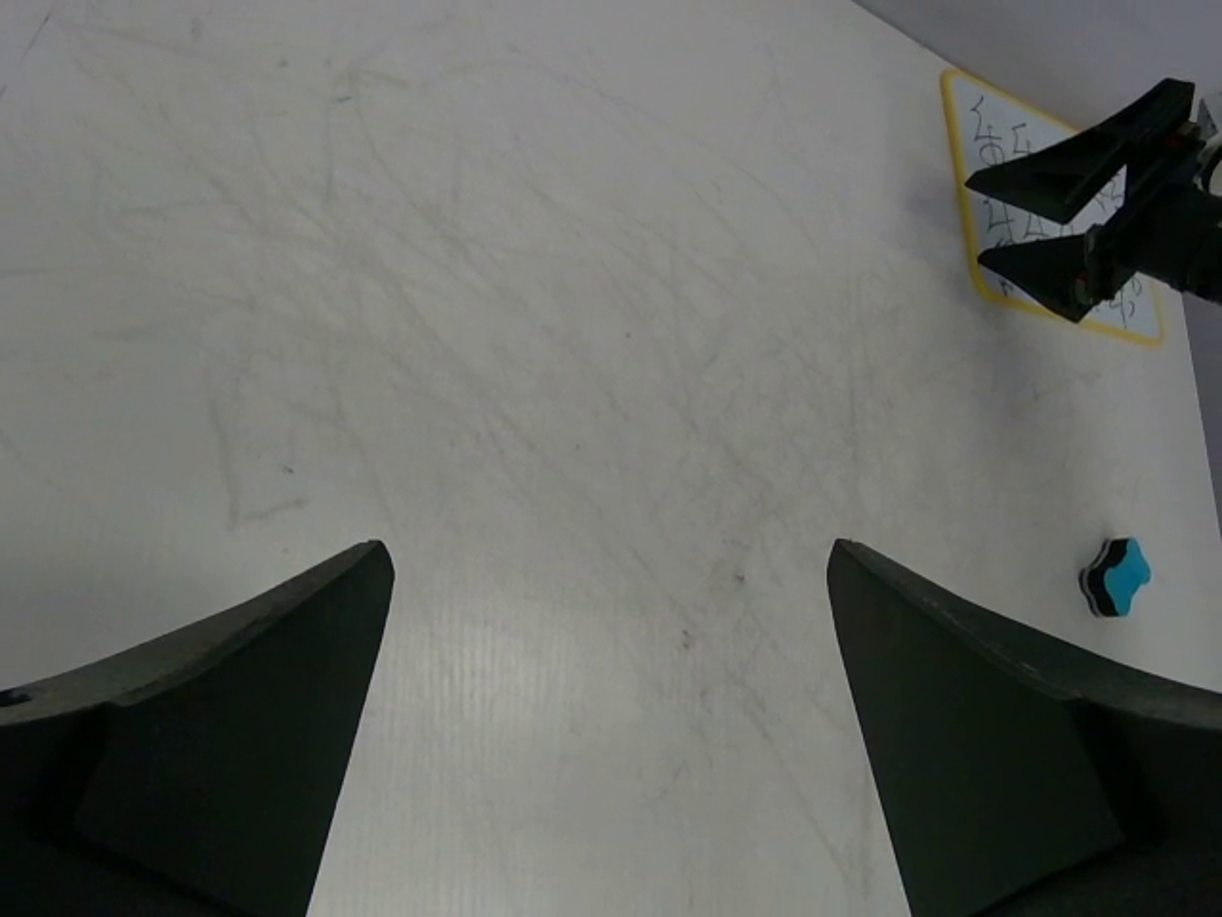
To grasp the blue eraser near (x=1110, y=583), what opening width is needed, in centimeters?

4.2 centimeters.

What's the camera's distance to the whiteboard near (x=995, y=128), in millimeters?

644 millimeters.

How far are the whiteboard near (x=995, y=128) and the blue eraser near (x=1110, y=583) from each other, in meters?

0.393 meters.

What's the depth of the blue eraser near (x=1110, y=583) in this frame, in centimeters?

56.9 centimeters.

